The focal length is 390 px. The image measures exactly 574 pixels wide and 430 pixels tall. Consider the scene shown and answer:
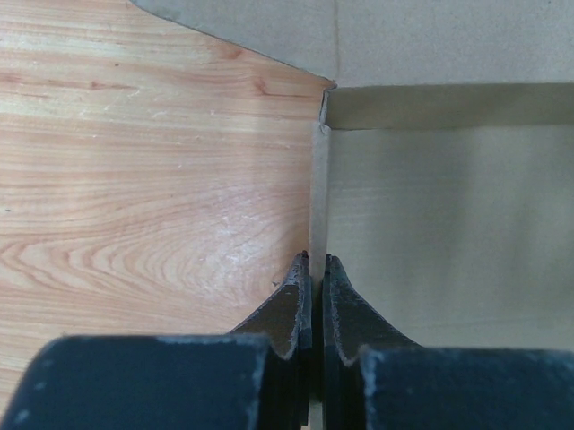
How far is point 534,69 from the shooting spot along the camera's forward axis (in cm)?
16.0

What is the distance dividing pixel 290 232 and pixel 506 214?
105 mm

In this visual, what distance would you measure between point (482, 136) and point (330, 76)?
0.077m

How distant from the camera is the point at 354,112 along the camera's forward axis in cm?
17.3

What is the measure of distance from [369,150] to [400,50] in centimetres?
4.5

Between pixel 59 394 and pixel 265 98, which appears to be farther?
pixel 265 98

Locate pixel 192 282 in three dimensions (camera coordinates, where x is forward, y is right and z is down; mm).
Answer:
(191, -45, 33)

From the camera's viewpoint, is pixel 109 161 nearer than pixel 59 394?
No

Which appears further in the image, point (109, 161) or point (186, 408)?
point (109, 161)

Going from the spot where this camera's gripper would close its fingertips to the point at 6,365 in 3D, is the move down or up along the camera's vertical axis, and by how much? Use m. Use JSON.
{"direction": "down", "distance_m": 0.055}

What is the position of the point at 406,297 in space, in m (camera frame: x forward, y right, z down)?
(0.183, 0.058, 0.040)

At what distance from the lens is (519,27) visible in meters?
0.161

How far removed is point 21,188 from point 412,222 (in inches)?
7.26

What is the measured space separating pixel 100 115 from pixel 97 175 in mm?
28

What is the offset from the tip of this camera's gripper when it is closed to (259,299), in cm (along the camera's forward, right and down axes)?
(4.2, -2.5, 2.3)

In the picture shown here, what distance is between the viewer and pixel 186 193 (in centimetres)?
18.9

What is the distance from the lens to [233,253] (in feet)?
0.622

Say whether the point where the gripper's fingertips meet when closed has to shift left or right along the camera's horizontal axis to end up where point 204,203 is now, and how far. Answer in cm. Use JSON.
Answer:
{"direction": "left", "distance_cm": 5.1}

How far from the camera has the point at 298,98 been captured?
0.600 feet

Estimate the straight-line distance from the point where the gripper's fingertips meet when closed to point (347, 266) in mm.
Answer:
39

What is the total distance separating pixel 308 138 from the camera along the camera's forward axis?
184mm

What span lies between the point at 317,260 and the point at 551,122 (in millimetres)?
137

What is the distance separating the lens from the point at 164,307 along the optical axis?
0.633 feet

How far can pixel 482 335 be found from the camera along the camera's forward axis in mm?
182

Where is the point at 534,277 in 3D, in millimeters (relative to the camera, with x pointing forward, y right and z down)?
(179, 121, 31)
